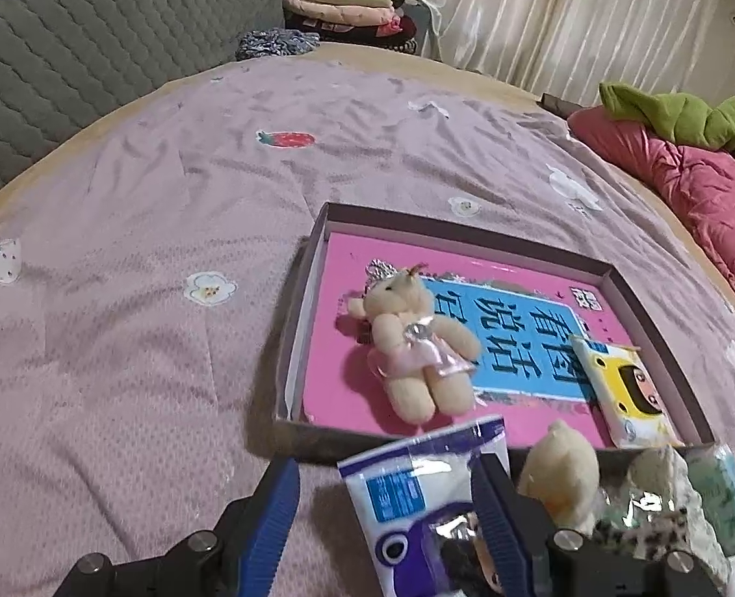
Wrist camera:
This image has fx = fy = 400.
Depth comparison between the pink bedsheet at (119, 321) and the cream plush toy at (561, 478): which is farther? Return JSON.
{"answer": "pink bedsheet"}
Depth comparison between the spot at pixel (642, 408) and the crumpled patterned cloth at (648, 536): which is farther? Return JSON.
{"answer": "spot at pixel (642, 408)"}
Depth comparison between the spot at pixel (208, 210) and the shallow cardboard box at (296, 321): which is farther? Return JSON.
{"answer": "spot at pixel (208, 210)"}
Depth comparison between the pink book at (341, 374) and the blue-and-white tissue pack at (399, 490): which is farther? Return JSON.
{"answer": "pink book"}
Depth comparison between the pink dress at (411, 348) and the spot at pixel (565, 261): which is farther? Return JSON.
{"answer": "spot at pixel (565, 261)"}
